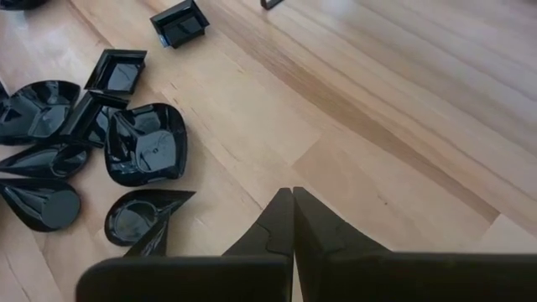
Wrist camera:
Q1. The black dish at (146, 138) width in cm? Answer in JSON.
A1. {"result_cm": 8.2}

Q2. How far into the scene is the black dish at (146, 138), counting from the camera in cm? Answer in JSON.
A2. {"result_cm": 27.0}

